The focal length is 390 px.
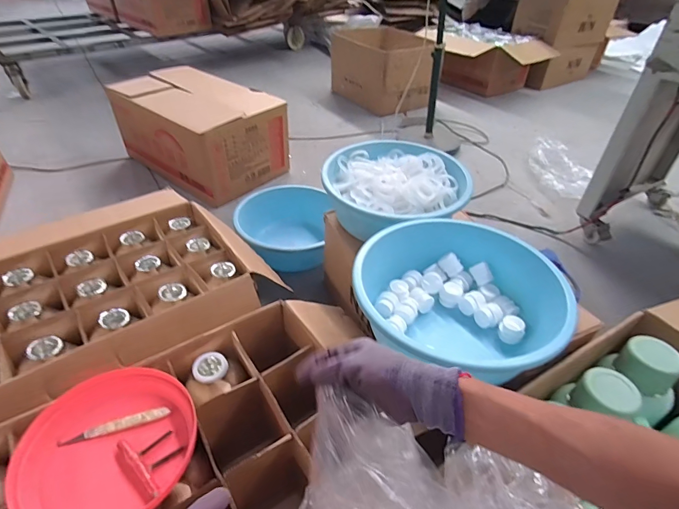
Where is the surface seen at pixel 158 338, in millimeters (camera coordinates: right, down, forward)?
(-358, 166, 774)

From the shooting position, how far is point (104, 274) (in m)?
0.881

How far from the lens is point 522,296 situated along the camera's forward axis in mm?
758

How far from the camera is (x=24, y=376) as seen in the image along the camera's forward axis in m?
0.647

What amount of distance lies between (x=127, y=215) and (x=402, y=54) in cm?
160.5

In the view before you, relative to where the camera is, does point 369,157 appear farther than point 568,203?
No

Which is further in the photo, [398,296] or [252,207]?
[252,207]

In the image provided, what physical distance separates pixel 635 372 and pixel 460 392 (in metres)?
0.570

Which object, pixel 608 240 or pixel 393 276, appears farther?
pixel 608 240

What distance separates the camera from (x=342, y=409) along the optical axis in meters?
0.370

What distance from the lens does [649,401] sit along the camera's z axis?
0.709 m

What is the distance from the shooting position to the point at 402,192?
92.0cm

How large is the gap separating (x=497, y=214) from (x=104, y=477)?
1442mm

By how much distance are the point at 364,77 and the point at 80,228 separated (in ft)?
5.627

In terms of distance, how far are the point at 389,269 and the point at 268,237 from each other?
0.664 meters

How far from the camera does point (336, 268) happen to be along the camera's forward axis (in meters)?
1.063

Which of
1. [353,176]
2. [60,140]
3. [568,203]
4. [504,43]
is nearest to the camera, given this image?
[353,176]

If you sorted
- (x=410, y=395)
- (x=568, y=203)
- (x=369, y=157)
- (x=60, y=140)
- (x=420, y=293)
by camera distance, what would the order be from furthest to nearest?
(x=60, y=140) > (x=568, y=203) > (x=369, y=157) > (x=420, y=293) > (x=410, y=395)

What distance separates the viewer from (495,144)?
195.5 cm

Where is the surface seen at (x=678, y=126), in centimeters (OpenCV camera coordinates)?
(115.0, -43.5, 132.9)

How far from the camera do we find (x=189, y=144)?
52.59 inches

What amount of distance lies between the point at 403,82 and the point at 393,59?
13.0 centimetres

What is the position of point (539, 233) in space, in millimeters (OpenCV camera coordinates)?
(736, -77, 1440)
